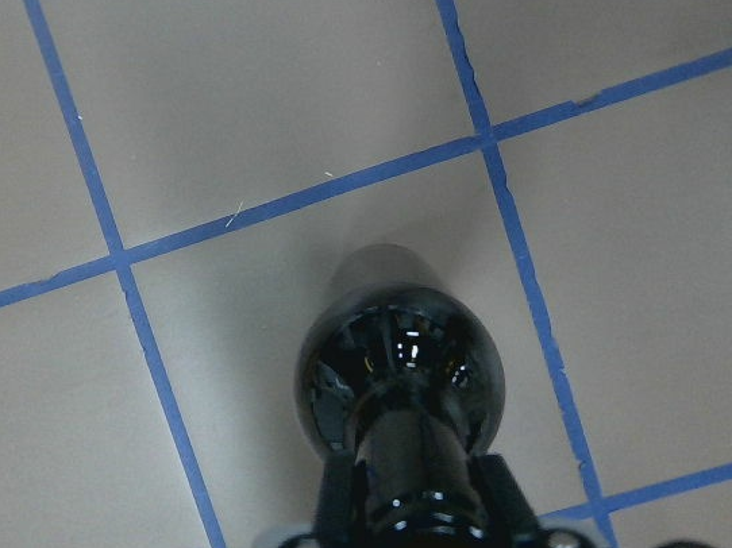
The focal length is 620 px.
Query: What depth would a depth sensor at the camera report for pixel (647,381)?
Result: Its depth is about 37.9 cm.
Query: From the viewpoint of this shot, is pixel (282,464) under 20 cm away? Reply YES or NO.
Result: NO
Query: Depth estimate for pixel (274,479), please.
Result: Roughly 40.7 cm.
